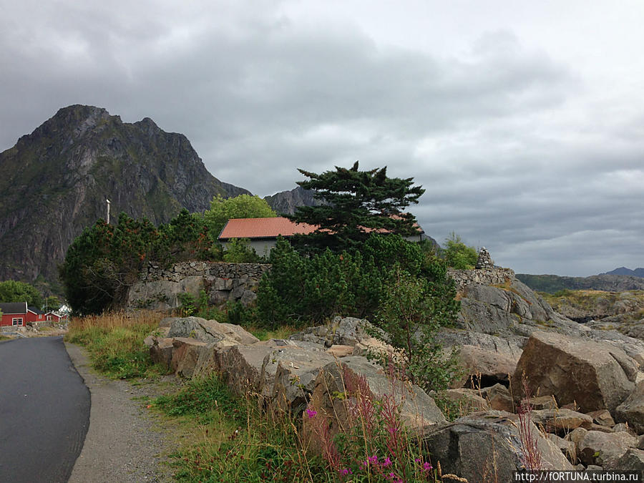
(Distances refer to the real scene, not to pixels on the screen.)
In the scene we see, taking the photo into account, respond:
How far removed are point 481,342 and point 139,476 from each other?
13.9 m

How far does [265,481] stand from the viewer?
14.4 ft

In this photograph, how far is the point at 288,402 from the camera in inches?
234

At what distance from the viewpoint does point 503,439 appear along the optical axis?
3311 millimetres

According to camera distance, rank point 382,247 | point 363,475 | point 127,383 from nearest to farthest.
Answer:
point 363,475 → point 127,383 → point 382,247

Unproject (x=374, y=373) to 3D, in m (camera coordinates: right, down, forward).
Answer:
(0.69, 1.73, 5.54)

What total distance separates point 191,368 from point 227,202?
64118 mm

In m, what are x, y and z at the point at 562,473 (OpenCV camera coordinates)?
(1.78, 1.71, 3.12)

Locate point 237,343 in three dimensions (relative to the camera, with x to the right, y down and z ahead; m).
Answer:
(-2.24, 2.72, 11.28)

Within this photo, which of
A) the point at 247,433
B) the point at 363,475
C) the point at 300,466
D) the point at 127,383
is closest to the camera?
the point at 363,475

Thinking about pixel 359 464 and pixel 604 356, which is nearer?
pixel 359 464

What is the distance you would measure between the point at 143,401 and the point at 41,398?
222 centimetres

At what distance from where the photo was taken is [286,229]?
49.2 metres

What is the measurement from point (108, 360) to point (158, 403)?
5.75m

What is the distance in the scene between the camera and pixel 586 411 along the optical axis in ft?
22.7

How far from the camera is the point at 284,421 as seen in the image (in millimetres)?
5707

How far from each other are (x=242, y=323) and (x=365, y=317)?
6484 mm

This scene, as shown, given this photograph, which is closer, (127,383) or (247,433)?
(247,433)

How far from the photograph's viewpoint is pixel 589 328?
31.7 m

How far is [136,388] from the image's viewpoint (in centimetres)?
1035

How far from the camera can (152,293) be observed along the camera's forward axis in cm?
2833

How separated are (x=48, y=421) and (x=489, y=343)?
46.4 feet

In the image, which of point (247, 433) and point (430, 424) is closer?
point (430, 424)
